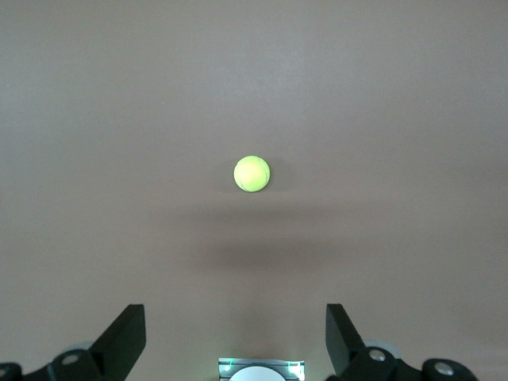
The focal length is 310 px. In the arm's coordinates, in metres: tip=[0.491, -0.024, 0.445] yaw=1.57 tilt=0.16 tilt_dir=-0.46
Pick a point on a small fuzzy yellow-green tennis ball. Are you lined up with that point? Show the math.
Small fuzzy yellow-green tennis ball: pixel (251, 174)
Spot straight below the gripper: (267, 175)
Gap right in the picture ≈ -0.028 m
Gap up in the picture ≈ 0.005 m
Picture right, in the arm's axes = (cos(yaw), sin(yaw)) = (cos(1.57), sin(1.57)) = (0.001, 1.000)
Picture up, in the arm's axes = (-sin(yaw), cos(yaw)) = (-1.000, 0.001)
Move = gap right × picture right + gap up × picture up = -0.028 × (0.001, 1.000) + 0.005 × (-1.000, 0.001) = (-0.005, -0.028) m
Target = tip + move = (0.491, -0.024) + (-0.005, -0.028) = (0.486, -0.052) m
Distance to move = √((-0.005)² + (-0.028)²) = 0.028 m
Lined up (within 0.02 m)? 0.028 ≥ 0.02, so no
